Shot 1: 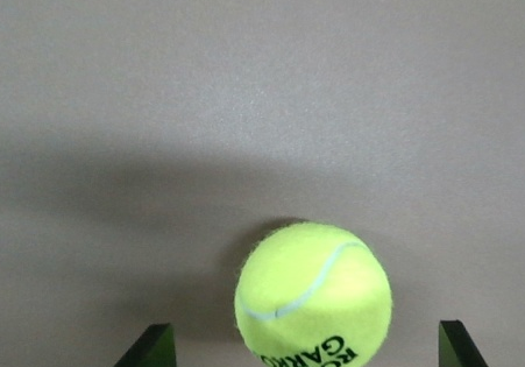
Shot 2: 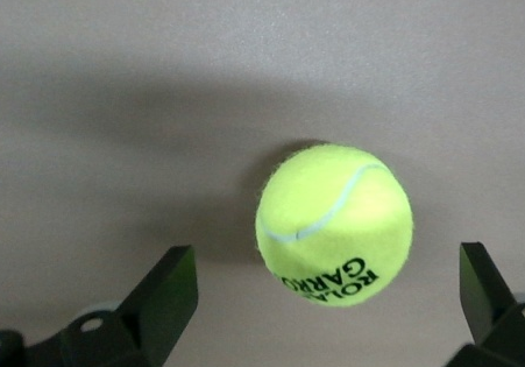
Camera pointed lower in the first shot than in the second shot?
no
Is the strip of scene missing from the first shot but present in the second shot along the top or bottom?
bottom
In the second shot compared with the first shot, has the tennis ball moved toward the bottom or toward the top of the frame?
toward the top
